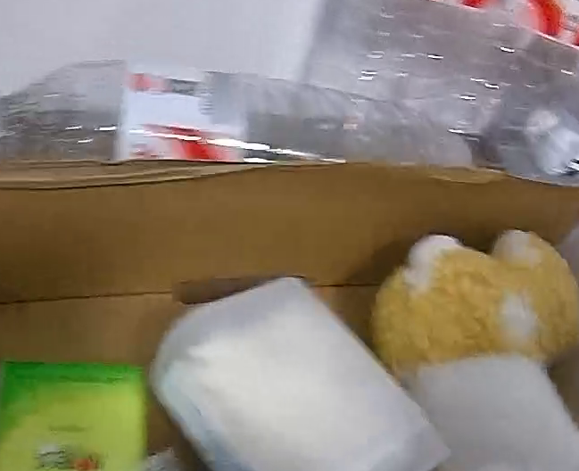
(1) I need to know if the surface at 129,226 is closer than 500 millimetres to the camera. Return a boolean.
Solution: true
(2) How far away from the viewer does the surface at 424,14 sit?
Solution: 28.8 centimetres
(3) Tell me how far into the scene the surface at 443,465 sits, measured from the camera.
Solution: 20.3 centimetres
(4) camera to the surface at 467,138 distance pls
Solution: 38.4 centimetres
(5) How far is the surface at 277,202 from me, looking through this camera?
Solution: 23.3 centimetres
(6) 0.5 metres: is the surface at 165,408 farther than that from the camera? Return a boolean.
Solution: false
